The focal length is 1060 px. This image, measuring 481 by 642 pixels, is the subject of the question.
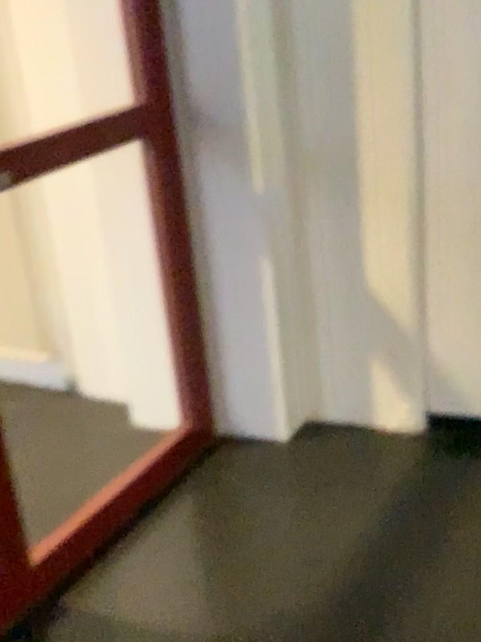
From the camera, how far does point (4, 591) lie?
2.55 meters

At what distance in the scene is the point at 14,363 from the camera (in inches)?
157

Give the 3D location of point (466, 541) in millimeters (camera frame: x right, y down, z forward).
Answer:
(607, 590, 2782)

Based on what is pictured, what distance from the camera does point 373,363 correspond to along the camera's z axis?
3.34 meters

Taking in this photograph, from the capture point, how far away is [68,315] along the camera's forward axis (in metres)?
3.82

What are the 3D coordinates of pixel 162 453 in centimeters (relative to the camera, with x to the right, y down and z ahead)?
(-24, 41, 328)

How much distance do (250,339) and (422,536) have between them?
892 millimetres

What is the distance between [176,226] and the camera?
3.22 m

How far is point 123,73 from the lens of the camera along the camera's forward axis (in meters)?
3.11

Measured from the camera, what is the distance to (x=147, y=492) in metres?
3.14

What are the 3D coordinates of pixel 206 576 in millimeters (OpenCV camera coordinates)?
(-91, 670, 2753)

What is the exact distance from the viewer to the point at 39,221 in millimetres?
3717

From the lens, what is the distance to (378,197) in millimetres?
3155
